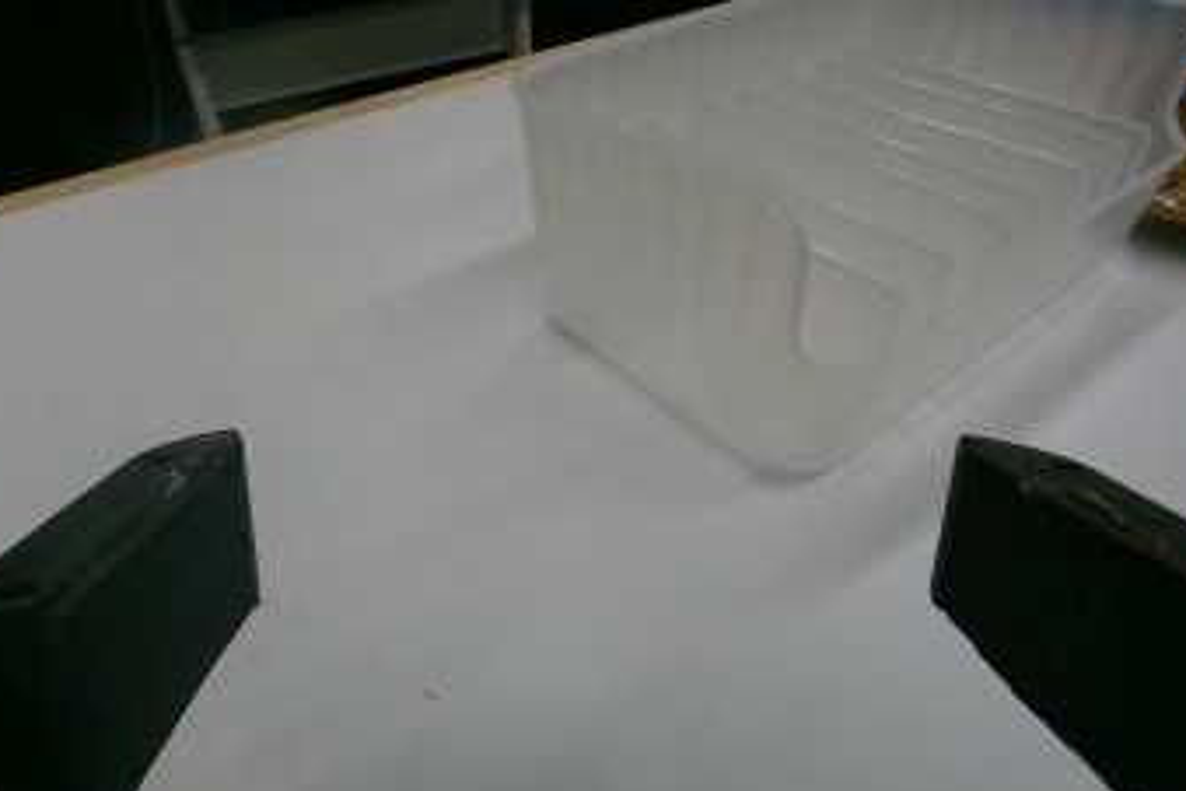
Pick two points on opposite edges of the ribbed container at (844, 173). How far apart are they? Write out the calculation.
Physical size ≈ 22.2 cm
Opposite edges: (540, 236), (1121, 236)
Apparent size = 1121 - 540 = 581 px
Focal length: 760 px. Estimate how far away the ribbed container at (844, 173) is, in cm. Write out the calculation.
Depth = focal length * physical size / apparent size = 760 * 22.2 / 581 = 29.0 cm
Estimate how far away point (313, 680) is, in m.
0.196
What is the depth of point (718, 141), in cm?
30.2
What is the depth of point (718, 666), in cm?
19.5
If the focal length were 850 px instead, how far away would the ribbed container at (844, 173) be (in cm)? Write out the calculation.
Depth = focal length * physical size / apparent size = 850 * 22.2 / 581 = 32.5 cm
